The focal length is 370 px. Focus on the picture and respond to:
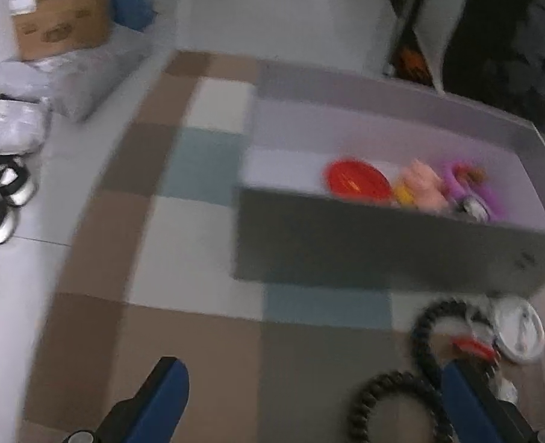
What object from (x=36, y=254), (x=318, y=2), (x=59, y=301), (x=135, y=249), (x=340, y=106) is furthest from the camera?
(x=318, y=2)

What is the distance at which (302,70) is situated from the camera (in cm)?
18.8

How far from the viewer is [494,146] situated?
0.704ft

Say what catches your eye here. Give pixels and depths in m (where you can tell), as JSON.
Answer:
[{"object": "checked cloth", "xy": [205, 339], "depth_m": 0.154}, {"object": "cardboard box", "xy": [64, 11], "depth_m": 0.749}, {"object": "red disc", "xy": [356, 176], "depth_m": 0.218}, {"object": "black bead bracelet", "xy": [425, 333]}, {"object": "white round badge", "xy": [518, 331], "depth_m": 0.170}, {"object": "black coil bracelet", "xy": [398, 439]}]

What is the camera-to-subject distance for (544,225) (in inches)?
7.10

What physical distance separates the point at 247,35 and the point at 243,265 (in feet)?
4.17

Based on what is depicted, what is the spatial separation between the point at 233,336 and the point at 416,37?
1.42 m

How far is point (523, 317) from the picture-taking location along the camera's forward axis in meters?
0.17

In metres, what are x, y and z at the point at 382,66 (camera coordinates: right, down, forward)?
(0.372, -0.562, 1.204)

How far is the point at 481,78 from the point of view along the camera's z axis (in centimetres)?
48.0

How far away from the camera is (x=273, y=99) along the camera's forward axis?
20.3 centimetres

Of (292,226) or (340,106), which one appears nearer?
(292,226)

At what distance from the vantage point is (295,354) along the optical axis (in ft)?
0.51

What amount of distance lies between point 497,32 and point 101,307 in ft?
1.92

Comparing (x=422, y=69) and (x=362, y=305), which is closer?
(x=362, y=305)

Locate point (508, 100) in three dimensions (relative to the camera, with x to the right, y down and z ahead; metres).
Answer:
(0.342, -0.193, 0.453)

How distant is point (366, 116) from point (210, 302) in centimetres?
13.6

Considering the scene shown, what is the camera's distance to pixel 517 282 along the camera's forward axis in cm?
17.2
